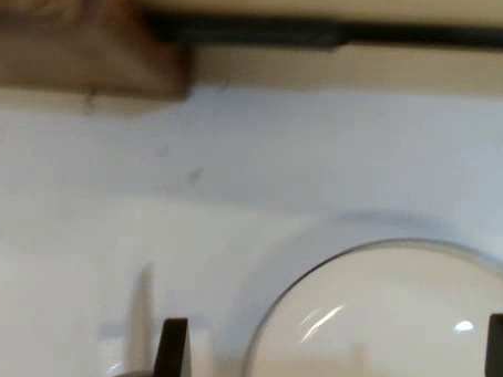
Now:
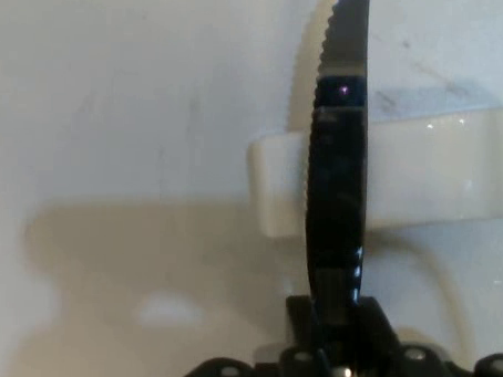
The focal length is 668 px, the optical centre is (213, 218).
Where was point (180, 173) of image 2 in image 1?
[57, 366]
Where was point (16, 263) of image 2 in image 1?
out of view
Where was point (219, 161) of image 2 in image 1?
[76, 361]
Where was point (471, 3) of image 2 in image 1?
[187, 288]
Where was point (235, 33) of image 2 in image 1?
[84, 299]
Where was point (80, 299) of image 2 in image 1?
out of view
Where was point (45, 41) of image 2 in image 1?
[1, 302]
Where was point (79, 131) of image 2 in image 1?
[13, 345]
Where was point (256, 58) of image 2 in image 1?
[93, 311]
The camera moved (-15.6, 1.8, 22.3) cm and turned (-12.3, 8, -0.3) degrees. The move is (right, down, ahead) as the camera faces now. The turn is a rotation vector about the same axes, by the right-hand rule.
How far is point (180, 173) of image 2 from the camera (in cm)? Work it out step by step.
Same point in image 1: (57, 366)
Lens distortion: small
Corrected for the turn = (57, 366) rotated by (12.3, -8, 0.3) degrees = (-41, 222)
Disparity in x = -41 − 180 = -221 px
Pixels from centre = -41 − 213 = -254 px
Depth = (focal length × move right − pixels from centre × move ahead) / disparity = (668 × (-15.6) − (-254) × 22.3) / (-221) = (-10420.8 − (-5664.2)) / (-221) = -4756.6 / (-221) = 21.5 cm
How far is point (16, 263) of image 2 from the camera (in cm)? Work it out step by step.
Same point in image 1: out of view, so can't triangulate
Depth by eye ≈ 22.6 cm
